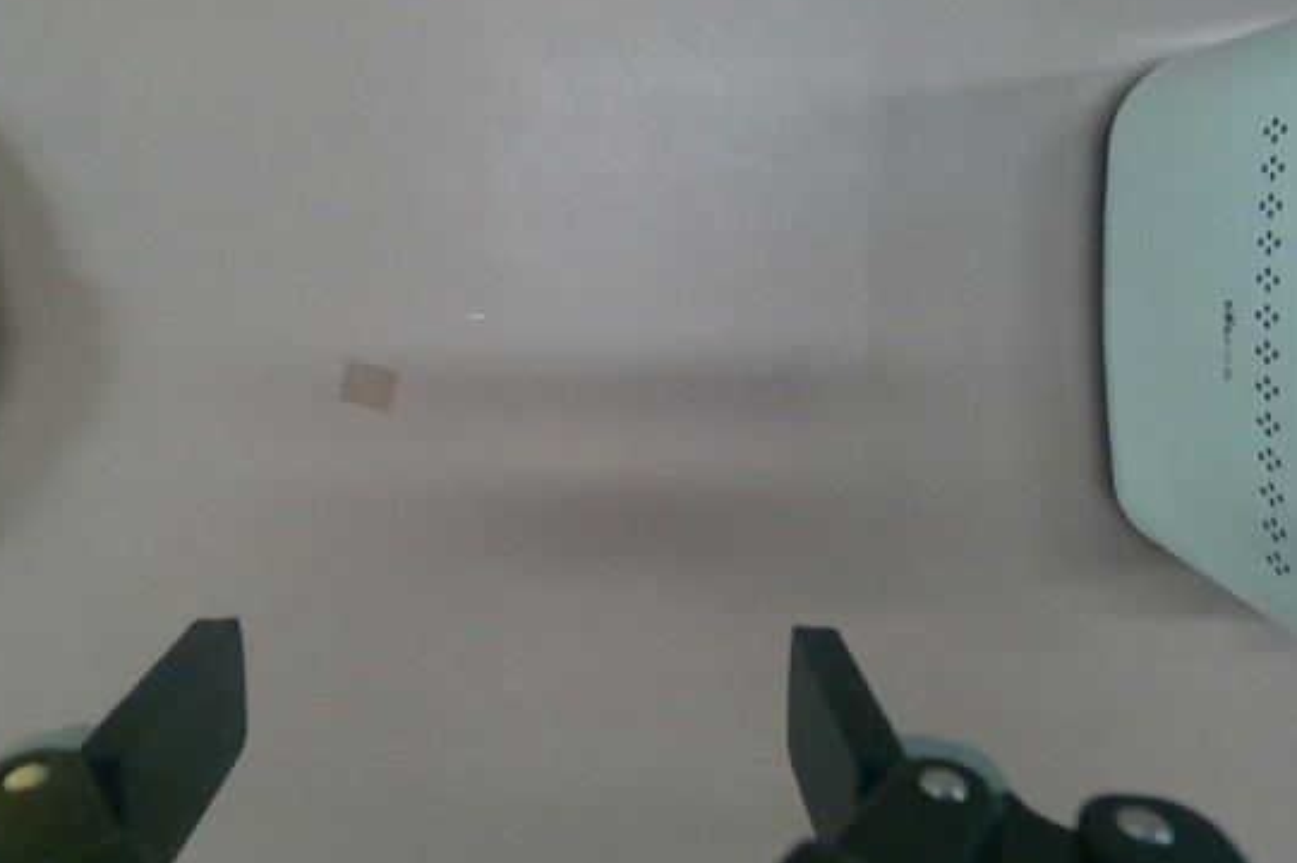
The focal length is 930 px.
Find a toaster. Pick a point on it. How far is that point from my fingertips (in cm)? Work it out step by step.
Where the fingertips would meet: at (525, 648), depth: about 16.4 cm
Toaster: at (1233, 427), depth: about 36.0 cm
Ahead = object depth - fingertip depth = 36.0 - 16.4 = 19.6 cm
Right of the fingertips: about 26.4 cm
Down from the fingertips: about -1.4 cm
Distance = sqrt(ahead^2 + right^2 + down^2) = sqrt(19.6^2 + 26.4^2 + (-1.4)^2) = 32.9 cm
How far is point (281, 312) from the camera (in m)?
0.517
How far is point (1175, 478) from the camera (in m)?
0.408
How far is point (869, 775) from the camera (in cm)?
11.3
